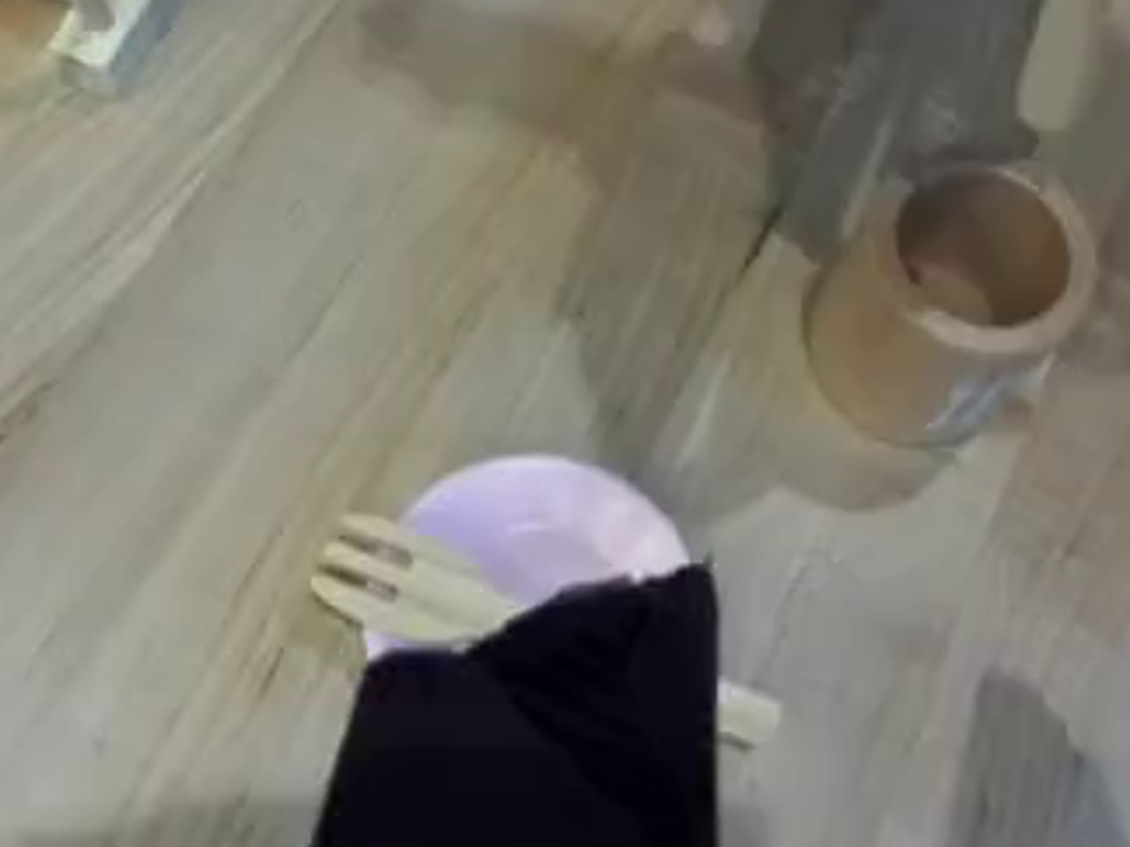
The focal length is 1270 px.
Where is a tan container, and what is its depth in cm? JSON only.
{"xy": [946, 341], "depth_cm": 29.8}
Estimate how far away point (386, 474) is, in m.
0.32
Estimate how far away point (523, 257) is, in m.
0.35
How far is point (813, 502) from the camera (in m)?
0.34
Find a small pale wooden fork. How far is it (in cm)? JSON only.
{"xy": [400, 582], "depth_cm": 29.1}
